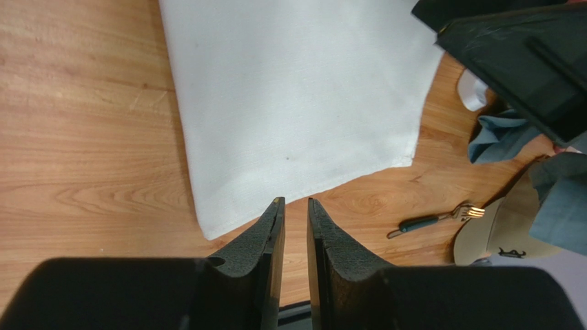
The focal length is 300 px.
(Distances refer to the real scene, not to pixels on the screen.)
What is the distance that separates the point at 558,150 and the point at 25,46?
0.774 m

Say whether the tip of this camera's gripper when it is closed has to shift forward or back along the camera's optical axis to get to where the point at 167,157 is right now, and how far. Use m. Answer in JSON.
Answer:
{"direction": "forward", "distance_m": 0.062}

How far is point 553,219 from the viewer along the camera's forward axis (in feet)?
1.034

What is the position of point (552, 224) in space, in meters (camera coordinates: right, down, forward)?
(0.276, 0.062, 0.320)

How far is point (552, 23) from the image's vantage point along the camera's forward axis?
126 millimetres

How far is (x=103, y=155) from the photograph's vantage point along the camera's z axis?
0.190 m

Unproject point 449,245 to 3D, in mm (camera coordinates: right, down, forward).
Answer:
(296, 153, 579)

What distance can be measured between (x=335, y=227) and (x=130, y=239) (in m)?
0.195

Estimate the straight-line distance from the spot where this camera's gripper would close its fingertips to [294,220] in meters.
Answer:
0.168

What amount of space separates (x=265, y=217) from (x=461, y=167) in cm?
41.4

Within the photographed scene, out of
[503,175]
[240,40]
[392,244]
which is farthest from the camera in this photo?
[503,175]

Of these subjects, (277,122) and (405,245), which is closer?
(277,122)

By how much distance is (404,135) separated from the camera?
32.9cm

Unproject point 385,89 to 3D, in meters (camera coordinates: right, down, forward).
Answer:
(0.082, -0.075, 0.280)

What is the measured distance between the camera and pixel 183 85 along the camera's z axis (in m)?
0.192

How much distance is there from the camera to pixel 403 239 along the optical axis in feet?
1.522

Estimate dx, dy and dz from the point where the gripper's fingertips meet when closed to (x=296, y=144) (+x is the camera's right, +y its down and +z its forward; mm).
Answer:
(0, -39, 111)

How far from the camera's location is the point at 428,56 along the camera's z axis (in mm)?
286

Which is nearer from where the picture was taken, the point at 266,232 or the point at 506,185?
the point at 266,232

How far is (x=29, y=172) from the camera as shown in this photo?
0.175 metres

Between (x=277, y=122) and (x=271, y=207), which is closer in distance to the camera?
(x=271, y=207)

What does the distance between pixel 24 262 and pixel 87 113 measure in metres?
0.116

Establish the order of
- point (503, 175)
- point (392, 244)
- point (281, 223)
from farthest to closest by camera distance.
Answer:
point (503, 175) → point (392, 244) → point (281, 223)

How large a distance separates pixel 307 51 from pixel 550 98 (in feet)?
0.492

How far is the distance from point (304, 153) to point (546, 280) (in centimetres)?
24.0

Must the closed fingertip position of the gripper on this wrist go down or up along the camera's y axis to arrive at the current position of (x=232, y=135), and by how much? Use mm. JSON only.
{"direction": "up", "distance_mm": 43}

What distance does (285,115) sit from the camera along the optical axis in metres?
0.240
